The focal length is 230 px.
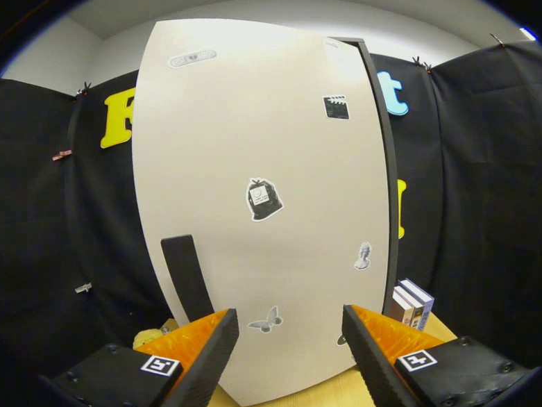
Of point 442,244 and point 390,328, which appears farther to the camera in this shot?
point 442,244

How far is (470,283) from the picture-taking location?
675 millimetres

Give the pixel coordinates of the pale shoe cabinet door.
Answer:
(261, 164)

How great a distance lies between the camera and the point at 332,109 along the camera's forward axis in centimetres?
29.6

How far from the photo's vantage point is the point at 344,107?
0.987ft

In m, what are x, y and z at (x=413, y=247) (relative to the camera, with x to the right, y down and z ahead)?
(0.670, 0.232, 0.901)

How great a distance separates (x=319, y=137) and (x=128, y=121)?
850 mm

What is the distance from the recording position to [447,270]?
2.709 feet

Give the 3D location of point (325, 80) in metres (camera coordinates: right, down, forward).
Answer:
(0.078, -0.212, 0.288)

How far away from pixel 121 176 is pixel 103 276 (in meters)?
0.51

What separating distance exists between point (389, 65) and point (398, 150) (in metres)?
0.52

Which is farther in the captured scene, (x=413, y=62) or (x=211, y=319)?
(x=413, y=62)

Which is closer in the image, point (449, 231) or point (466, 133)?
point (466, 133)

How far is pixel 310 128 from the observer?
289mm

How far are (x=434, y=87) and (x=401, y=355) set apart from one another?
4.226 feet

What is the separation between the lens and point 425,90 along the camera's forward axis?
0.80m

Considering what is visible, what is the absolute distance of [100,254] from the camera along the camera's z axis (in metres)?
0.76

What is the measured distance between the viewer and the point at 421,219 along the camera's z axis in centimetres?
88.2
